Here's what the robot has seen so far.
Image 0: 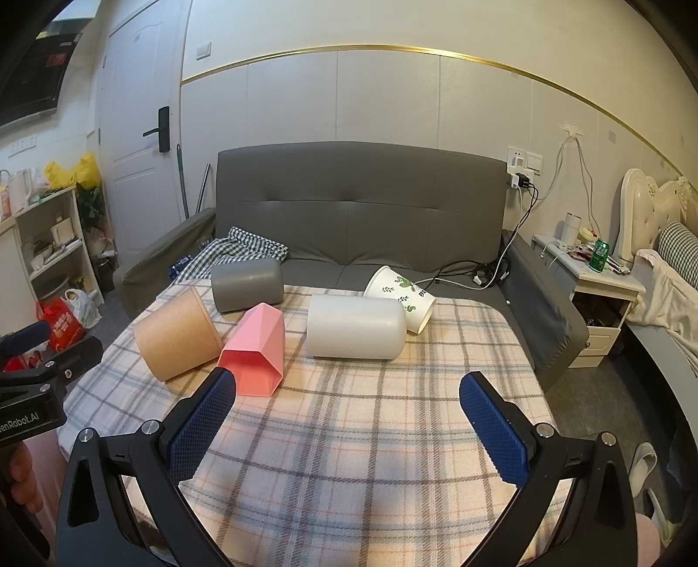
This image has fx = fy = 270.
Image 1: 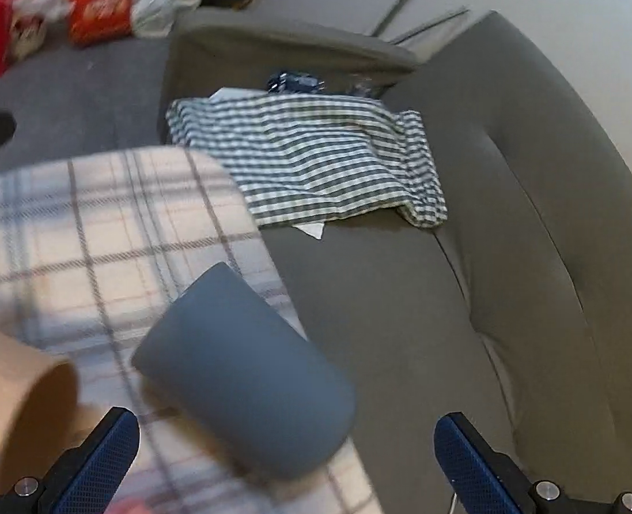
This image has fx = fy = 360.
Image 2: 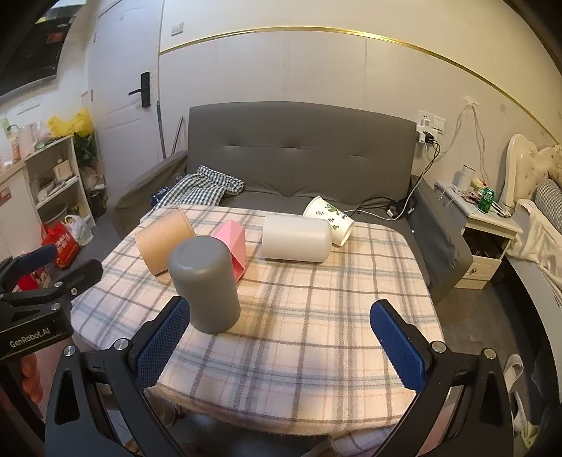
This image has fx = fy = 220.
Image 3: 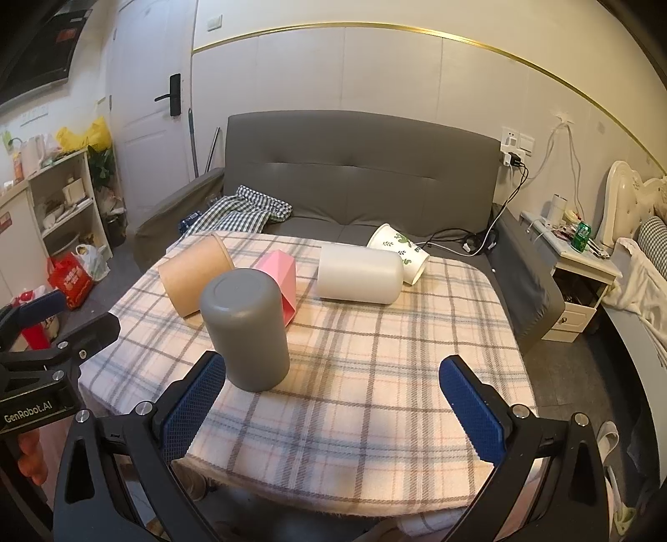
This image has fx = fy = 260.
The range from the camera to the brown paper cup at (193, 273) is 10.5 inches.
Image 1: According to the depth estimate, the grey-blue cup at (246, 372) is 5.5 inches from the camera.
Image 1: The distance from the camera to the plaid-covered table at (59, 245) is 7.1 inches.
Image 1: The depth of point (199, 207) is 9.6 inches.
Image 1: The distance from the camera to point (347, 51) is 27.6 inches.
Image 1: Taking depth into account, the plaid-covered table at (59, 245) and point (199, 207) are 4.0 inches apart.
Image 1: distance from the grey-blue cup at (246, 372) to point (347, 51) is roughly 30.1 inches
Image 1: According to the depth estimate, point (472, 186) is 27.1 inches from the camera.
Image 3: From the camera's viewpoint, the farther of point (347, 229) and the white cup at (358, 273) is point (347, 229).
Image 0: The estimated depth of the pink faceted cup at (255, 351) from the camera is 8.9 inches.
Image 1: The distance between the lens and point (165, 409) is 6.7 inches.
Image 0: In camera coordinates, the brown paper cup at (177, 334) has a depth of 9.2 inches.
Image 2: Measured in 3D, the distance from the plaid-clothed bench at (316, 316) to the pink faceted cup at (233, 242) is 5.9 inches.
